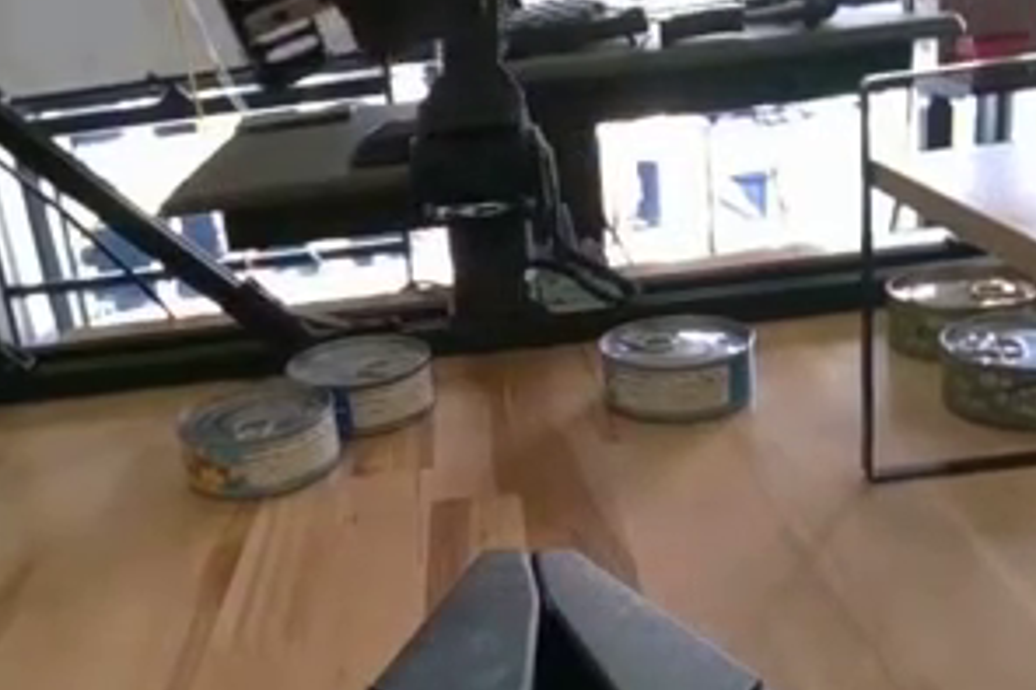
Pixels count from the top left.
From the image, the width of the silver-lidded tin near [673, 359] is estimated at 7.8 cm.
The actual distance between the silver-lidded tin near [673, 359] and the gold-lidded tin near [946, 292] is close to 17.9 cm.
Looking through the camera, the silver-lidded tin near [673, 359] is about 60.8 cm away.
